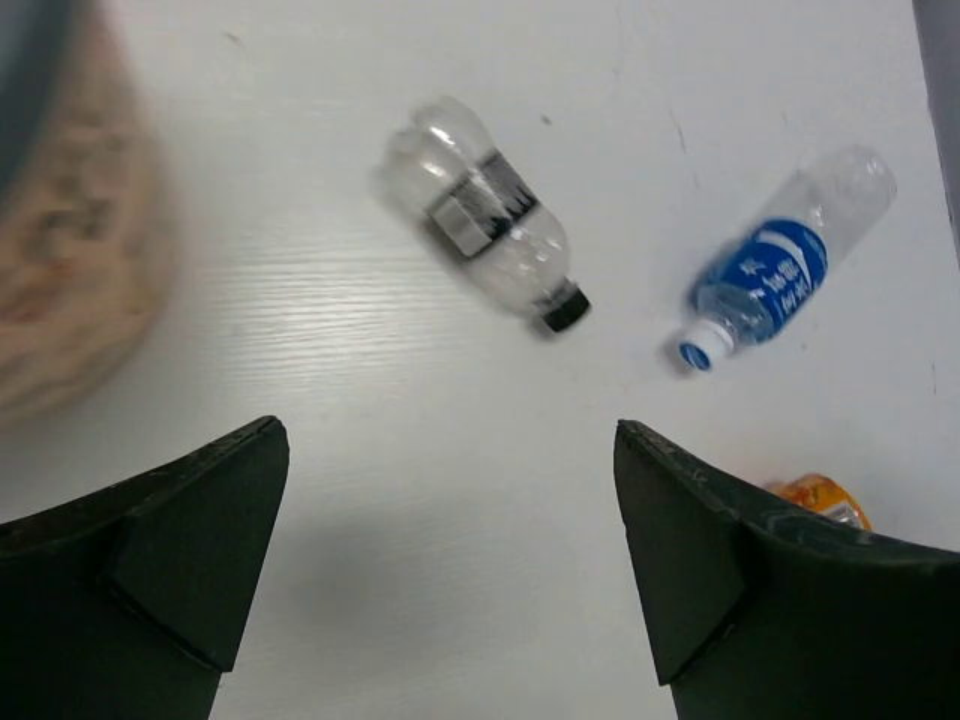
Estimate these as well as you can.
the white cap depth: 0.383 meters.
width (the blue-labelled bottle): 0.058 meters.
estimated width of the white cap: 0.032 meters.
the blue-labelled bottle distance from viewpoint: 0.413 meters.
